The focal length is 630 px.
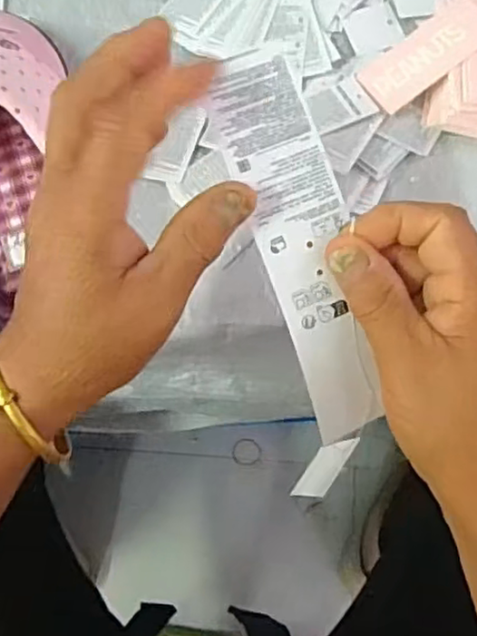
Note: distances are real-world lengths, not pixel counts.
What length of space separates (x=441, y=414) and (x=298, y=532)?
66.1cm

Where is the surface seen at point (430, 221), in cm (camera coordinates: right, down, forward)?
(7.9, -4.0, 25.6)

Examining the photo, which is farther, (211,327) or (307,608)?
(307,608)

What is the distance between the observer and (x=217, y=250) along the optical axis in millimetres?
259

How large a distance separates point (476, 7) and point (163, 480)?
0.704 meters

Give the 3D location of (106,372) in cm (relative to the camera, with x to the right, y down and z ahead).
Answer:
(-5.3, 2.1, 26.0)

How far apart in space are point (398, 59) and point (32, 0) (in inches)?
11.27

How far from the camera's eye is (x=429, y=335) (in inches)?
10.07

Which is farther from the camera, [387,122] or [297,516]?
[297,516]

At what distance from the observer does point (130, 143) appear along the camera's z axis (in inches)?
9.30

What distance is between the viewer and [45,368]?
253 mm

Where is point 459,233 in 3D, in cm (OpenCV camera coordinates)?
(9.1, -3.5, 25.3)

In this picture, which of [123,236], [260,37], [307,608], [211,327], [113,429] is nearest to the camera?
[123,236]

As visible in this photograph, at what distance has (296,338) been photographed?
28.3cm

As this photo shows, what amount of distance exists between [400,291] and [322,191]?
0.183 ft

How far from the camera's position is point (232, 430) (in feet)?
2.944

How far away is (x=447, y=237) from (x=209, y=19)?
0.301 metres

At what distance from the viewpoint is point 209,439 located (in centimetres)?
90.2

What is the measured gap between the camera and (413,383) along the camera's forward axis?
258 mm

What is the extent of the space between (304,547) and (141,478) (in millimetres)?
238

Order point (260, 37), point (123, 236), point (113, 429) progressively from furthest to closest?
point (113, 429), point (260, 37), point (123, 236)

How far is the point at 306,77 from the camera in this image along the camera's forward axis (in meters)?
0.437

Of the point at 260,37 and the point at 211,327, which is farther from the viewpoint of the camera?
the point at 260,37
